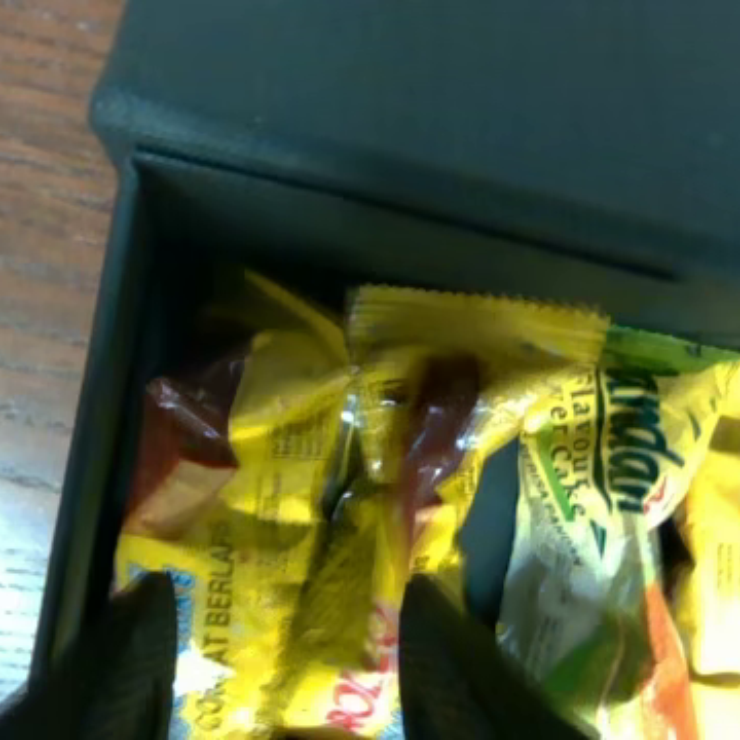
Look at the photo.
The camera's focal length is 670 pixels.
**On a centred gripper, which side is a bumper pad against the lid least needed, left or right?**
Left.

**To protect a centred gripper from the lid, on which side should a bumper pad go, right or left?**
Right.

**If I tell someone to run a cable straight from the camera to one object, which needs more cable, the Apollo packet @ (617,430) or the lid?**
The Apollo packet.

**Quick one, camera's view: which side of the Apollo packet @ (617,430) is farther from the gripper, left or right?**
Right.

